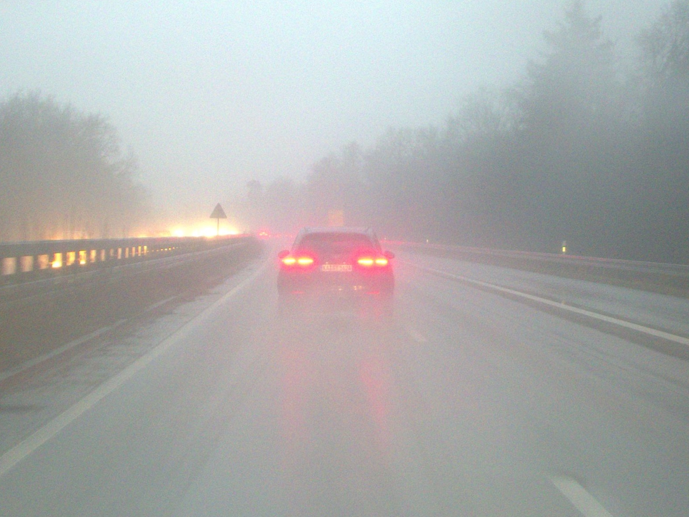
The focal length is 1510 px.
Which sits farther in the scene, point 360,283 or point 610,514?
point 360,283

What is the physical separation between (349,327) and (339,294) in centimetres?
52

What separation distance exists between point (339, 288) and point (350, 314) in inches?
16.6

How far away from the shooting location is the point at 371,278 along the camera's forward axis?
22713mm

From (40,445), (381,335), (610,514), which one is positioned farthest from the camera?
(381,335)

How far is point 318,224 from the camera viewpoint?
893 inches

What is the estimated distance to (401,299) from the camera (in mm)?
22820

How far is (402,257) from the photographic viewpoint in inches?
888

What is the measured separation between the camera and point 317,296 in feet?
74.6

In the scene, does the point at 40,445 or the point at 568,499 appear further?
the point at 40,445

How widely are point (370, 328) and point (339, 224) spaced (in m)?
1.61

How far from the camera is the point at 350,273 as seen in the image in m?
22.7

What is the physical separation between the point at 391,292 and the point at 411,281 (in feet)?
1.15

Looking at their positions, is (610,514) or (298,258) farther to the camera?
(298,258)

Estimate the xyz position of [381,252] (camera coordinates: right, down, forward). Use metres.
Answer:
(0.55, -0.09, 22.75)

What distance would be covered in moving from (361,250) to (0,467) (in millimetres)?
13379

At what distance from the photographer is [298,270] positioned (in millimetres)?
22724

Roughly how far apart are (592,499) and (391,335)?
14.0 metres

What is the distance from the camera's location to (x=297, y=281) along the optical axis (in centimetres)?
2275

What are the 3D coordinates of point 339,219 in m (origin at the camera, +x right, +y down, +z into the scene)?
(-0.07, -0.59, 22.73)

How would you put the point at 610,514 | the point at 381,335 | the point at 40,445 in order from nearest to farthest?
the point at 610,514, the point at 40,445, the point at 381,335

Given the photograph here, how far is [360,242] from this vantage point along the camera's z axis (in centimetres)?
2279

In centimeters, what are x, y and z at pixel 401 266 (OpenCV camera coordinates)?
(86, 12, 2279)
